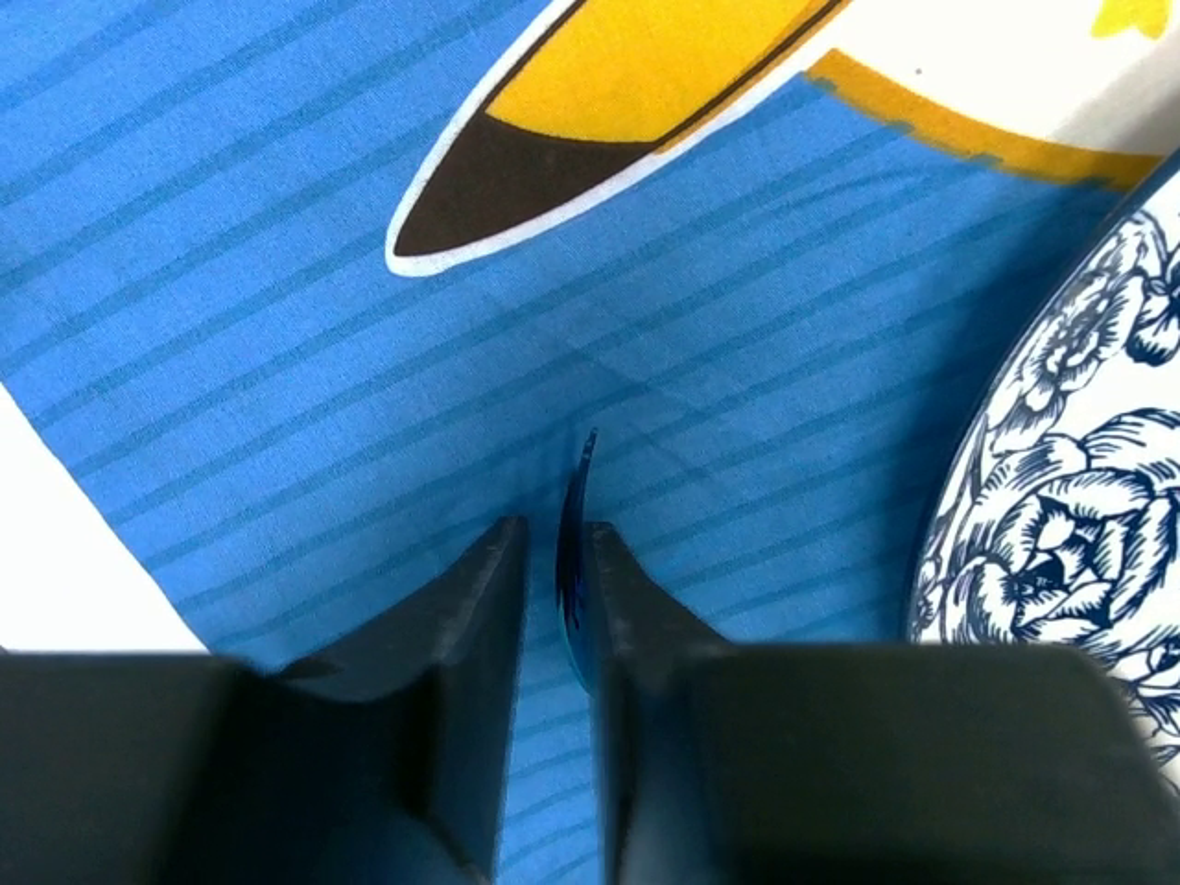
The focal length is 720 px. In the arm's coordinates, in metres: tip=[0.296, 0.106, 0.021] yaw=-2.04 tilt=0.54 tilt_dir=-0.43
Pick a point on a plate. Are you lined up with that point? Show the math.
Plate: at (1051, 544)
Where the gripper would land: (555, 535)
Gap right in the picture ≈ 0.099 m
Gap up in the picture ≈ 0.002 m
Picture right, in the arm's axes = (cos(yaw), sin(yaw)) = (cos(-2.04), sin(-2.04)) = (-0.452, -0.892)
Picture up, in the arm's axes = (-sin(yaw), cos(yaw)) = (0.892, -0.452)
Move = gap right · picture right + gap up · picture up = 0.099 · (-0.452, -0.892) + 0.002 · (0.892, -0.452) = (-0.043, -0.089) m
New position = tip + move = (0.296, 0.106) + (-0.043, -0.089) = (0.253, 0.017) m
Distance to move = √((-0.043)² + (-0.089)²) = 0.099 m
Lined up (within 0.02 m)? 0.099 ≥ 0.02, so no
